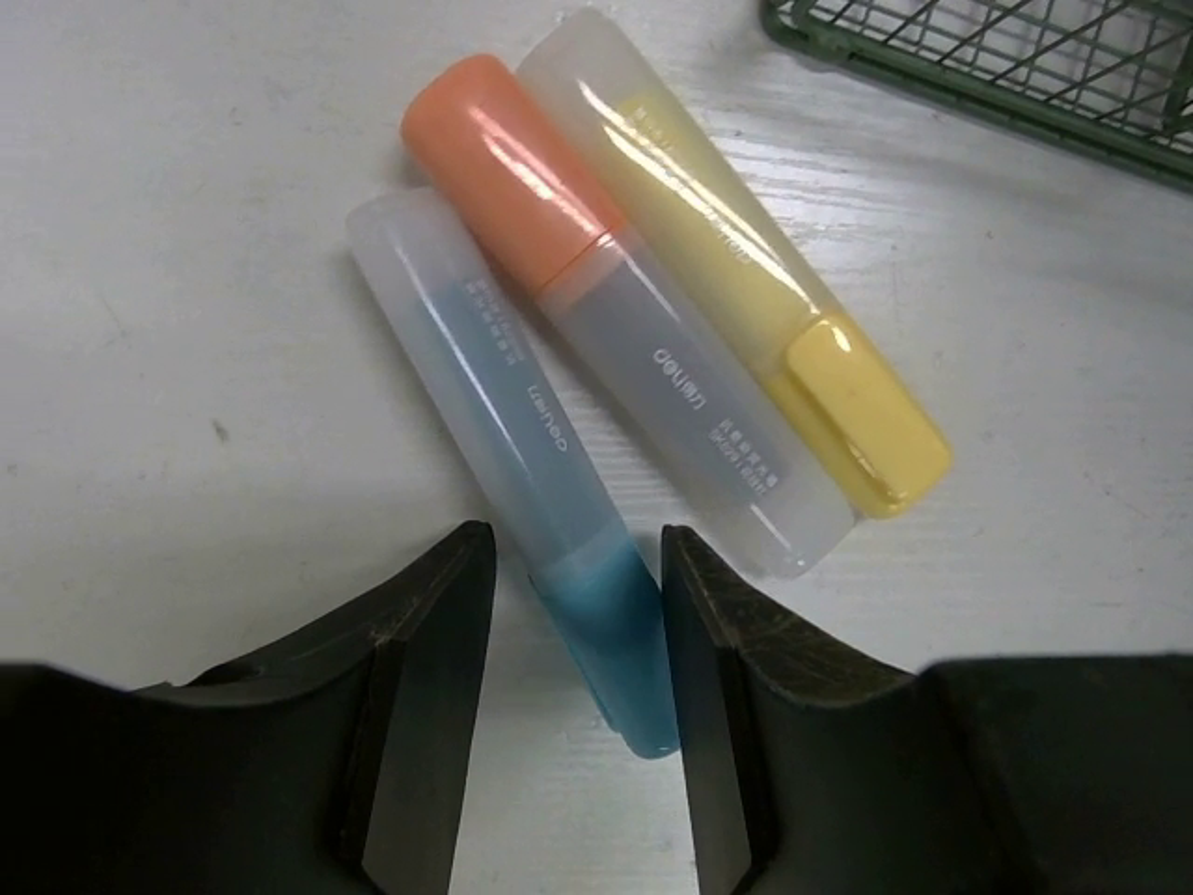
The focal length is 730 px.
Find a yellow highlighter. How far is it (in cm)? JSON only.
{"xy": [746, 317], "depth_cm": 14.2}
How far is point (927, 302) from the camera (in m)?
0.161
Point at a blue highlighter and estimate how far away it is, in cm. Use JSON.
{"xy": [504, 392], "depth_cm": 13.3}
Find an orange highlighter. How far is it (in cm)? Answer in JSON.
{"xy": [597, 280], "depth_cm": 13.6}
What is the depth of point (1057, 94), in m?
0.155
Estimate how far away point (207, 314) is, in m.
0.141
